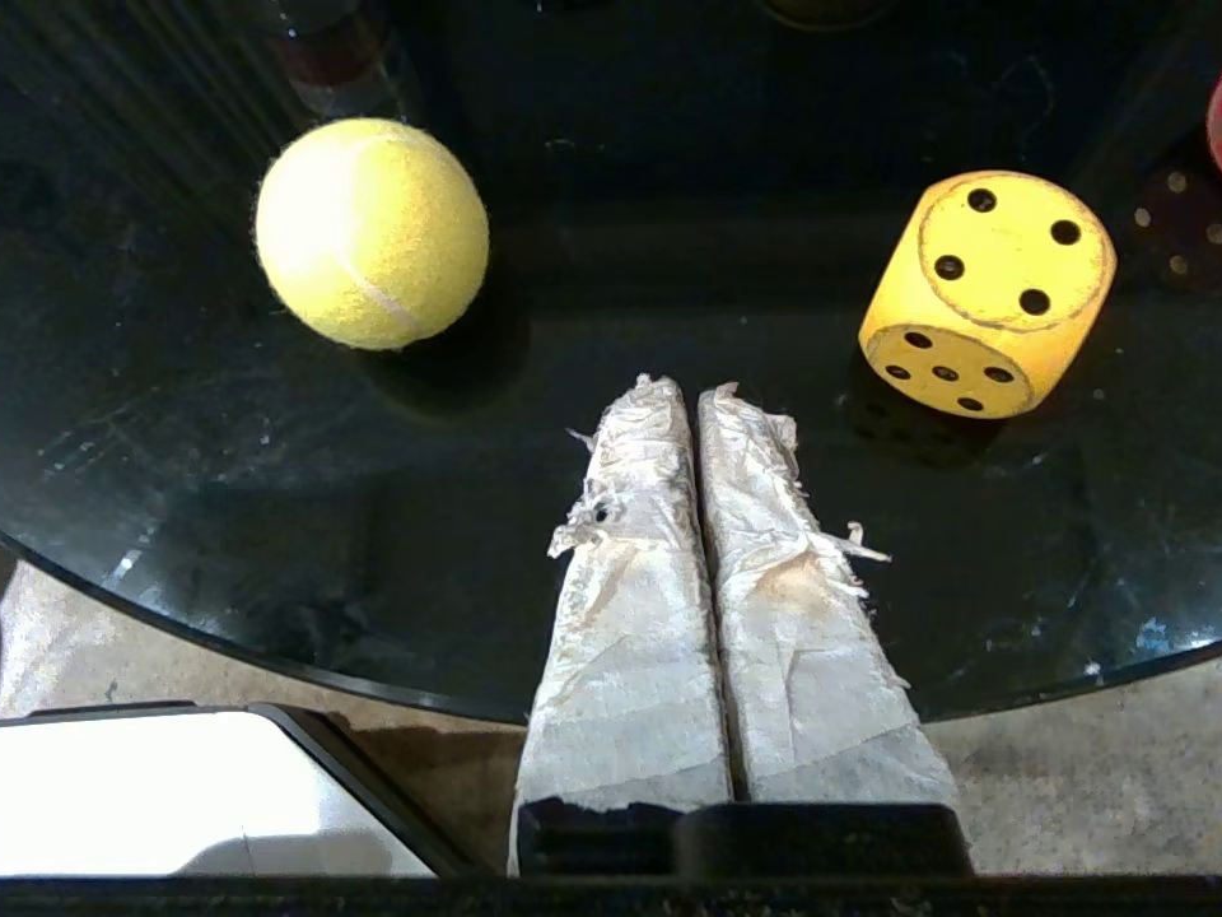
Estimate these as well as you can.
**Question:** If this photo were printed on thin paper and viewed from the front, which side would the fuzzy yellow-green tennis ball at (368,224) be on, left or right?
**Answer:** left

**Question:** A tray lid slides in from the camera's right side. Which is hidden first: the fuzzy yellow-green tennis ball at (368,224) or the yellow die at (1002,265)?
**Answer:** the yellow die

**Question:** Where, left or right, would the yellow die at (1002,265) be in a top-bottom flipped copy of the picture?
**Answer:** right

